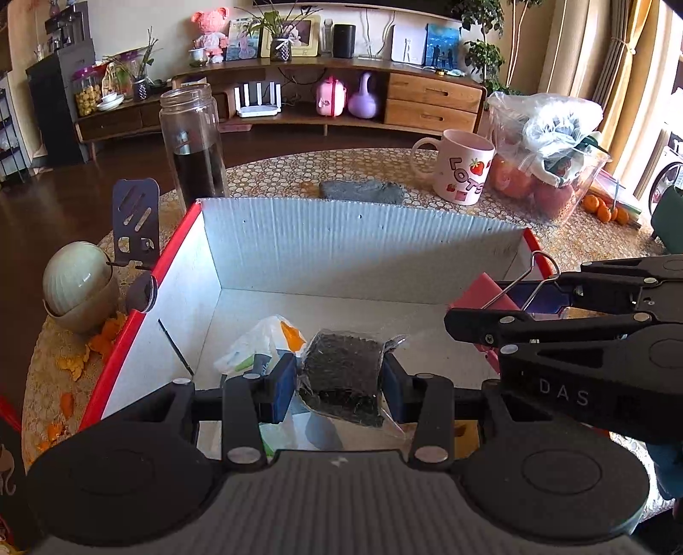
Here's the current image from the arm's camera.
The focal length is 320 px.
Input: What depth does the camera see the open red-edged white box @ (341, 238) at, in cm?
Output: 25.5 centimeters
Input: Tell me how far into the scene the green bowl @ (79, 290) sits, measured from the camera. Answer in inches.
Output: 8.6 inches
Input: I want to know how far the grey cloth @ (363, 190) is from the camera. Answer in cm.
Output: 42.4 centimeters
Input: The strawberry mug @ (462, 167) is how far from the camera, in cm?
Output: 39.4 centimeters
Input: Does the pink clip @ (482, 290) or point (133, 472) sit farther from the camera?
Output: the pink clip @ (482, 290)
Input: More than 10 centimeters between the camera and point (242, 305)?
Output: yes
